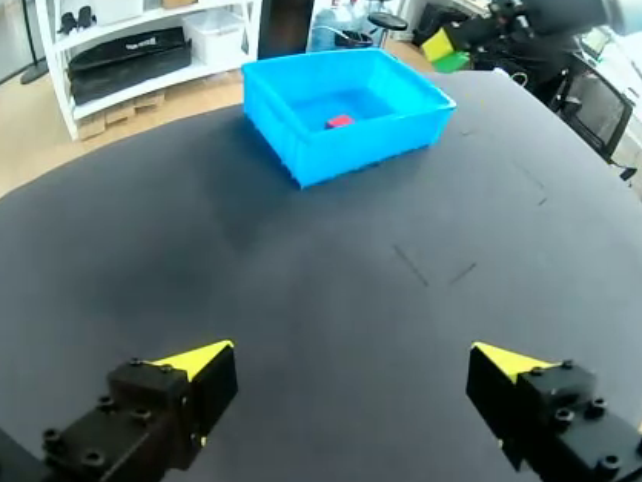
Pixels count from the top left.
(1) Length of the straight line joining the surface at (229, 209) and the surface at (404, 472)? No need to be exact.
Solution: Straight line: 28 centimeters.
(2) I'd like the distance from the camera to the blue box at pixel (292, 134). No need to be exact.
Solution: Somewhere near 30 centimeters.
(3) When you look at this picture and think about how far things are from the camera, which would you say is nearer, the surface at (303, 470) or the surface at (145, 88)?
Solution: Closer: the surface at (303, 470)
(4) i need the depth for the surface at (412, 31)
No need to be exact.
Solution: Roughly 237 centimeters from the viewpoint.
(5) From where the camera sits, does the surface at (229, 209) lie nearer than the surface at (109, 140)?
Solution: Yes.
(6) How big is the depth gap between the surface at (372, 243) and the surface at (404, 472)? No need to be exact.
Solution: The surface at (372, 243) sits 12 centimeters further back.
